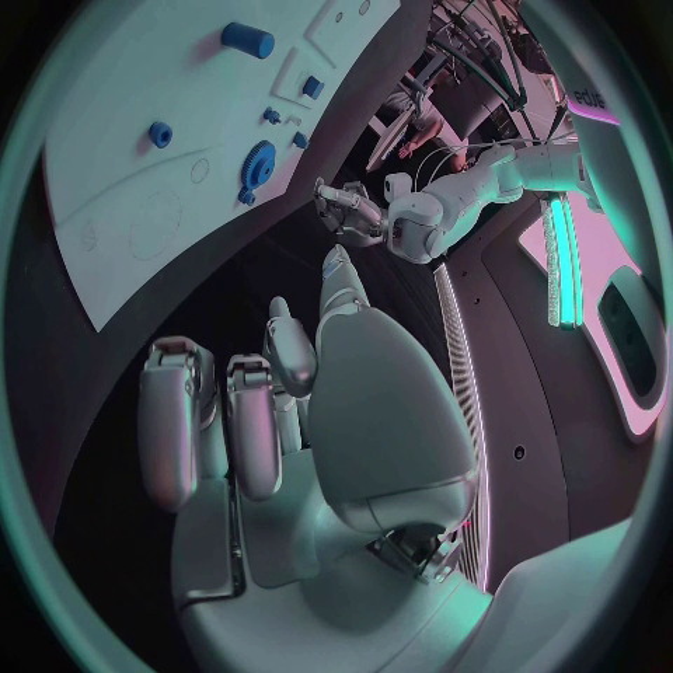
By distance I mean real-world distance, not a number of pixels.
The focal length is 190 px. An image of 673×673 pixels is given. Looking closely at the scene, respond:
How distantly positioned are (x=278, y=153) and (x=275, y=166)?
0.075 ft

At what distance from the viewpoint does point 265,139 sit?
19.6 cm

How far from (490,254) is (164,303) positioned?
2737mm

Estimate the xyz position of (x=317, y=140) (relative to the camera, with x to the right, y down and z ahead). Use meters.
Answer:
(-0.030, -0.351, 0.338)

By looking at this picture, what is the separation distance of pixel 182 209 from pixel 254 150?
11.0 centimetres

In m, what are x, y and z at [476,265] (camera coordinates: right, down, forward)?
(1.795, -0.700, 1.878)

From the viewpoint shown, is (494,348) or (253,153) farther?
(494,348)

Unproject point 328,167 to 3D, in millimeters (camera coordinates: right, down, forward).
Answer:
(-7, -453, 540)

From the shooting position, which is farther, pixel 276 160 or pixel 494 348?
pixel 494 348

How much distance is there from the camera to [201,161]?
5.18 inches

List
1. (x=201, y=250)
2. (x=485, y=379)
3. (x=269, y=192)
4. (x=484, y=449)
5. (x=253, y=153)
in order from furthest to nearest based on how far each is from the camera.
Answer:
(x=485, y=379), (x=484, y=449), (x=269, y=192), (x=201, y=250), (x=253, y=153)

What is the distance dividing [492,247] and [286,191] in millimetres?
2542

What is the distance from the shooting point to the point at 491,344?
1.339 m

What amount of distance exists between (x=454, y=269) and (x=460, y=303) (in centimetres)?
56.0

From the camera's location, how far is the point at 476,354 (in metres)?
1.452

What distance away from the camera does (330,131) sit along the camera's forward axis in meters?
0.345

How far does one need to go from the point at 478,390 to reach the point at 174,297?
1.863m

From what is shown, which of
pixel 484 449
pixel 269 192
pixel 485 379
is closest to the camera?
pixel 269 192

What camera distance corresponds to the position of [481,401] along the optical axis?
47.67 inches

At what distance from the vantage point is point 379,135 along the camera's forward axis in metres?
1.212

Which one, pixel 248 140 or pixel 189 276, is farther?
pixel 189 276

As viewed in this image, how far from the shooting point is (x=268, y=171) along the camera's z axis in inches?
8.91

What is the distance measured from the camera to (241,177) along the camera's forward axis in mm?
207
